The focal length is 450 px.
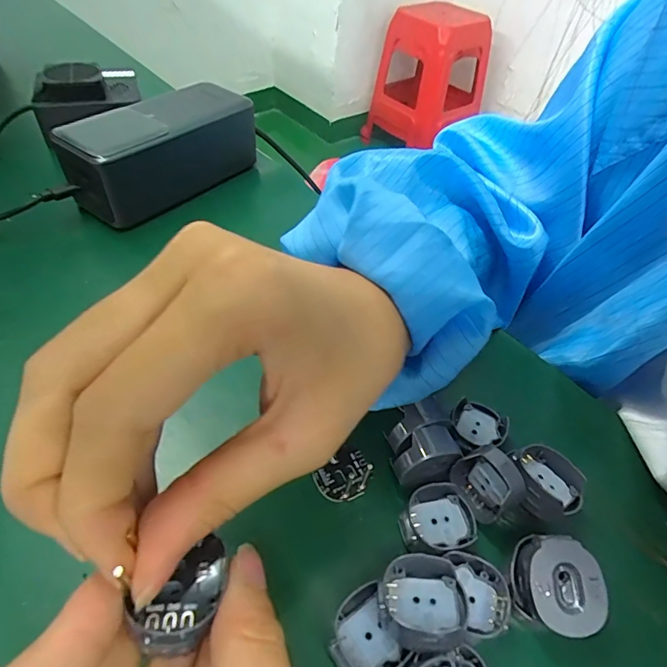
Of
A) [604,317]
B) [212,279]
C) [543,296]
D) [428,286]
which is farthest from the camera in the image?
[543,296]

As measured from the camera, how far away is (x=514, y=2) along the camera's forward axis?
62.07 inches

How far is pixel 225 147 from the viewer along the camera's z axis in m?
0.322

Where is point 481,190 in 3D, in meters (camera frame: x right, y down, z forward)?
(0.077, -0.075, 0.233)

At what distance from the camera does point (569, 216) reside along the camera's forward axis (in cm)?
23.3

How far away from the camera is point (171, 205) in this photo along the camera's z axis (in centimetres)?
30.9

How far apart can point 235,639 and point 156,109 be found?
12.26 inches

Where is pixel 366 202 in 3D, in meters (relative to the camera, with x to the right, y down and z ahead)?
(0.011, -0.044, 0.151)

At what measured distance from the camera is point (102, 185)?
267mm

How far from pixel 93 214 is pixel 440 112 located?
1702 mm

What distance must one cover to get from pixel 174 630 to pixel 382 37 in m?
2.160

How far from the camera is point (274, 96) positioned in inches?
81.44

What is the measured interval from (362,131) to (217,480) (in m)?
2.094

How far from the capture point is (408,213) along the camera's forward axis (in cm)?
14.9

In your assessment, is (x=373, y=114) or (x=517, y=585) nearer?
(x=517, y=585)

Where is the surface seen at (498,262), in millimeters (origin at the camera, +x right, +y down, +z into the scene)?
(95, -41, 256)

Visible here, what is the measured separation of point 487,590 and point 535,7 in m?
2.035

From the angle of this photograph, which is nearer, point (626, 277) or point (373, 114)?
point (626, 277)

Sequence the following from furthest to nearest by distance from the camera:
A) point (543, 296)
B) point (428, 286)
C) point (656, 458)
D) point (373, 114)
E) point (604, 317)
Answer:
1. point (373, 114)
2. point (543, 296)
3. point (604, 317)
4. point (656, 458)
5. point (428, 286)

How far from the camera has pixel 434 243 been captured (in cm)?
14.7

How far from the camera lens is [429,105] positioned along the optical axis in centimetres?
168.7

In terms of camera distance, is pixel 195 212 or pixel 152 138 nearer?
pixel 152 138
